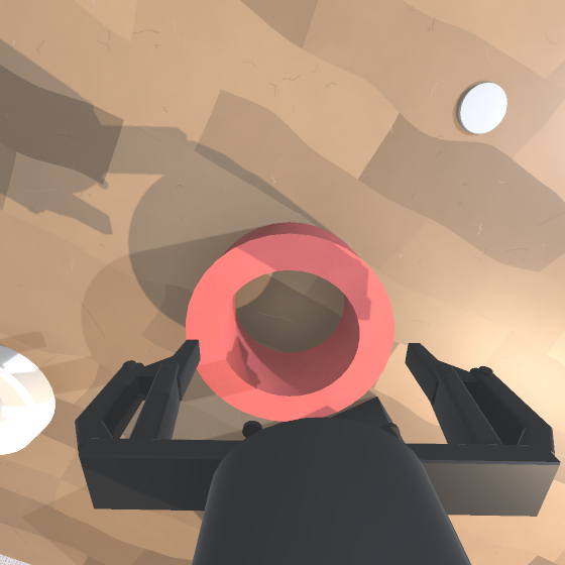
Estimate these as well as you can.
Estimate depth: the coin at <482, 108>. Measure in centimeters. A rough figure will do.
17 centimeters
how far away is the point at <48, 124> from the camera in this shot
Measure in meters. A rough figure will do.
0.18 meters
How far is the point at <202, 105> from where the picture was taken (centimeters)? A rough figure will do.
17 centimeters
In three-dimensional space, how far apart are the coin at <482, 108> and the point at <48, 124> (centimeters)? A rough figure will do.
25 centimeters
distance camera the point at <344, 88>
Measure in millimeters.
168 millimeters
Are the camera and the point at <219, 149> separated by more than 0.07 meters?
yep
